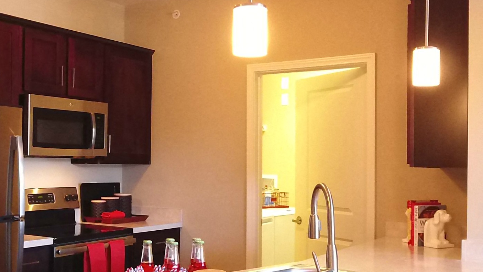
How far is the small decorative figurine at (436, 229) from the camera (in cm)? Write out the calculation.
Edges: (439, 210), (439, 248)
Actual size ≈ 22.0 cm
Size in pixels = 248 − 210 = 38 px
Focal length ≈ 620 px
Distance = focal length × actual size / size in pixels = 620 × 22.0 / 38 = 358.9 cm
